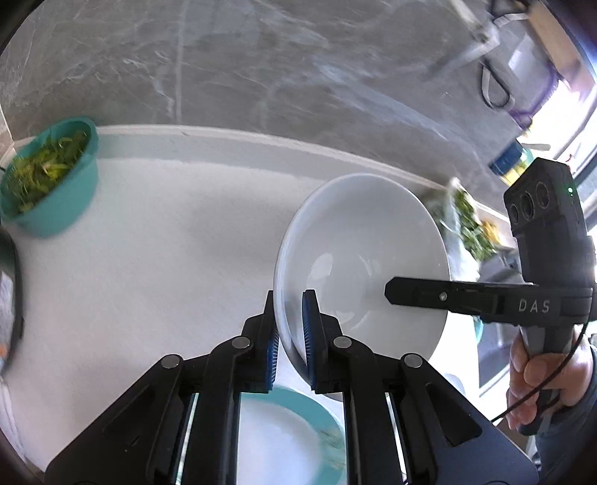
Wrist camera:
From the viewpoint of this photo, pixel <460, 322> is 14 inches away.
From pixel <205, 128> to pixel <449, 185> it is 18 inches.
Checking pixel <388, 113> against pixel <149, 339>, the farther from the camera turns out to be pixel <388, 113>.
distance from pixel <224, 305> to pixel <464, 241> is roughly 16 inches
